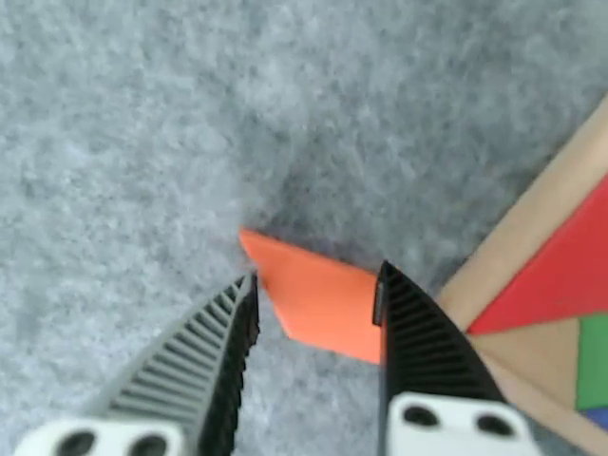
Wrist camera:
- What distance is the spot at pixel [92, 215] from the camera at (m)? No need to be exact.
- 0.12 metres
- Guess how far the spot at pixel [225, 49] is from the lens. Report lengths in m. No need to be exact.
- 0.11 metres
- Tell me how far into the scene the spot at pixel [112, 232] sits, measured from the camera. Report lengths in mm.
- 126 millimetres
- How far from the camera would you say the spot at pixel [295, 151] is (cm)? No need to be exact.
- 12 centimetres
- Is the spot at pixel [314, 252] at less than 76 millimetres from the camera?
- No
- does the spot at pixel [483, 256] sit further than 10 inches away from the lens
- No
